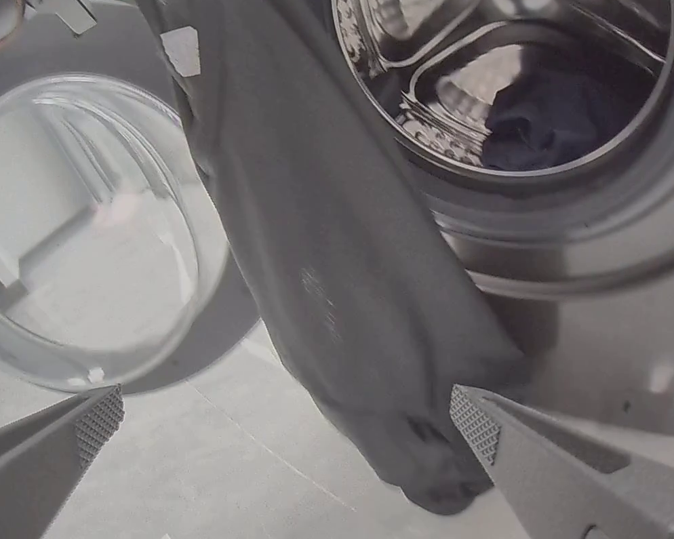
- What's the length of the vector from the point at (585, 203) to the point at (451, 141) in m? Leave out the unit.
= 0.347
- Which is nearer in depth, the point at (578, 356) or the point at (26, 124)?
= point at (26, 124)
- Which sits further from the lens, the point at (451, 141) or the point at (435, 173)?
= point at (451, 141)
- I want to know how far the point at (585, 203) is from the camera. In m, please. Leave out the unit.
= 0.241
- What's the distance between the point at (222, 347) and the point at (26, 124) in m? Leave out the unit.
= 0.318
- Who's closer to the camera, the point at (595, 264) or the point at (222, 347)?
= point at (595, 264)
